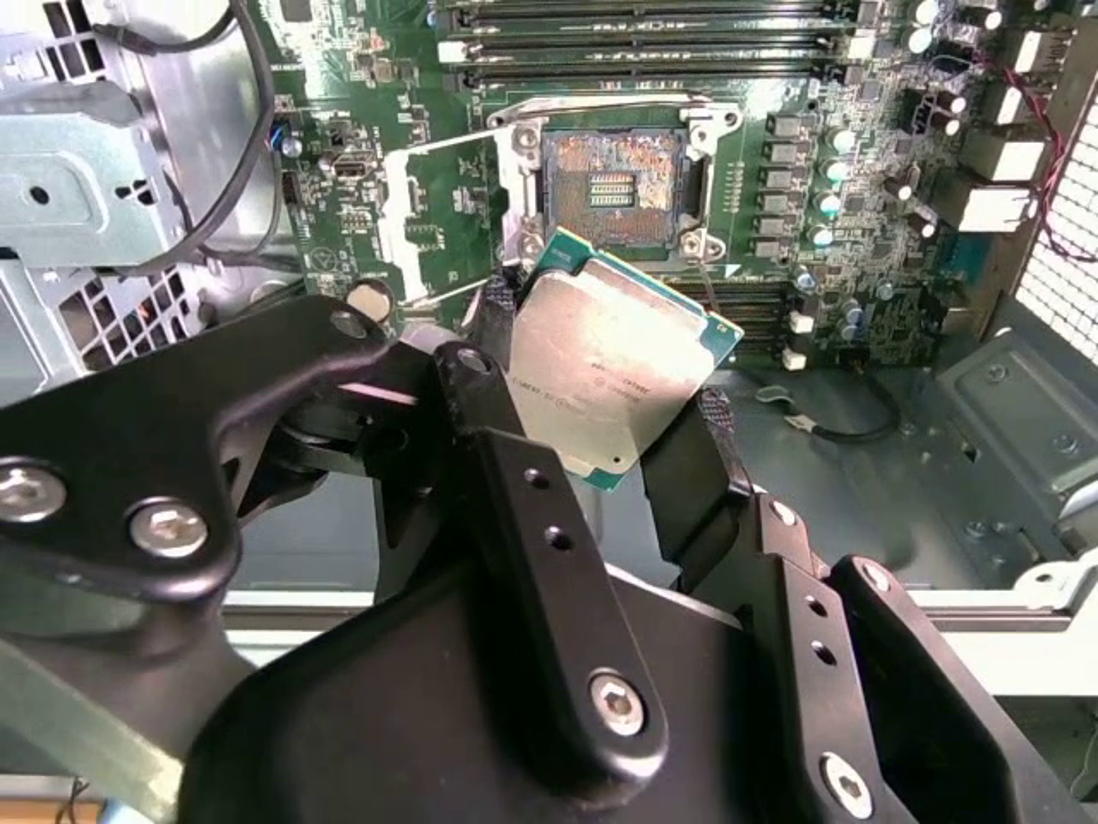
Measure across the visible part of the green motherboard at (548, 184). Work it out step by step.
True span ≈ 30.2 cm
Edge pixels: (282, 184), (1028, 184)
Apparent span = 1028 − 282 = 746 px
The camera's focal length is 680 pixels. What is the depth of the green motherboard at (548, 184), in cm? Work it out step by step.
Depth = focal length × true span ÷ apparent span = 680 × 30.2 ÷ 746 = 27.5 cm
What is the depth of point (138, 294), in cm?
29.3
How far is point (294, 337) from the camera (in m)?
0.10
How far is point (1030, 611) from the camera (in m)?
0.22
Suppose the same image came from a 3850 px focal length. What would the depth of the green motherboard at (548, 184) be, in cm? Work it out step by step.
Depth = focal length × true span ÷ apparent span = 3850 × 30.2 ÷ 746 = 155.9 cm
